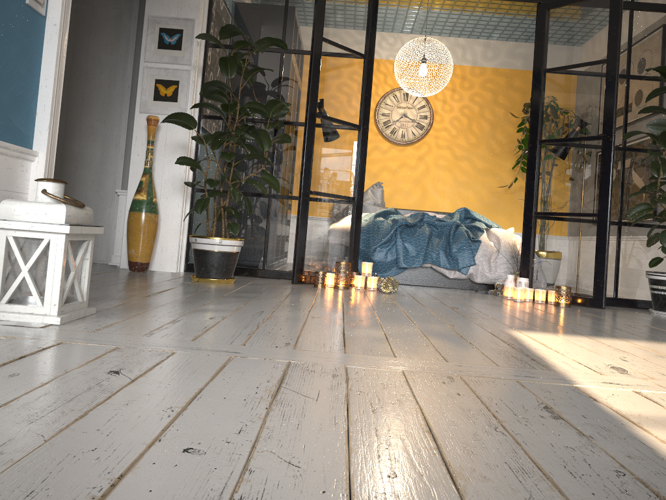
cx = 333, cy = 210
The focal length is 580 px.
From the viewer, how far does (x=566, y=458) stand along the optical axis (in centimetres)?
101

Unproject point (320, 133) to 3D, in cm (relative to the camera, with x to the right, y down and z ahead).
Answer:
(-9, -56, 414)

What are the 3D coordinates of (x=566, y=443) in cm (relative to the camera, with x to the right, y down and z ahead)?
(44, 44, 109)

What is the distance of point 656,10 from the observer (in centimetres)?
450

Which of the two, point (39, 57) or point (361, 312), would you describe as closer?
point (39, 57)

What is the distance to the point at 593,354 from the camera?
2.12 metres

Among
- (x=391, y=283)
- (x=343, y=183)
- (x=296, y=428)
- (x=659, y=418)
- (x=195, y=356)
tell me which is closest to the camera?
(x=296, y=428)

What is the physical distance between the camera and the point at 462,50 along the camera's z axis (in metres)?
7.20

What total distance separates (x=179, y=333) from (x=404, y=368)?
2.47ft

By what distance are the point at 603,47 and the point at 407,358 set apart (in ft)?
11.0

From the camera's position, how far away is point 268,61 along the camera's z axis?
178 inches

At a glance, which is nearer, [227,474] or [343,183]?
[227,474]

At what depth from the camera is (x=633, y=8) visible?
14.8 feet

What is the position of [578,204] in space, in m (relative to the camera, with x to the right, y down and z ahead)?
(1.78, -0.05, 4.17)

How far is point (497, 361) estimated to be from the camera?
1840 mm

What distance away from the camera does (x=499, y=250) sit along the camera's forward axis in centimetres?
492

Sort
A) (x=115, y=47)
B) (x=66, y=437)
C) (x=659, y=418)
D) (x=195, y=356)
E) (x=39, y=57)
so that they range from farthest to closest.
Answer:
1. (x=115, y=47)
2. (x=39, y=57)
3. (x=195, y=356)
4. (x=659, y=418)
5. (x=66, y=437)

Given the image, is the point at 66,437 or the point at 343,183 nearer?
the point at 66,437

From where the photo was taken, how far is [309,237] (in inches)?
161

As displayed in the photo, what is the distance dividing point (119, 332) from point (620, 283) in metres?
3.88

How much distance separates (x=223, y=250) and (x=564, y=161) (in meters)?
2.57

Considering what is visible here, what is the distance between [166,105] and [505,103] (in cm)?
445

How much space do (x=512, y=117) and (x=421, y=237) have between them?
3.02 meters
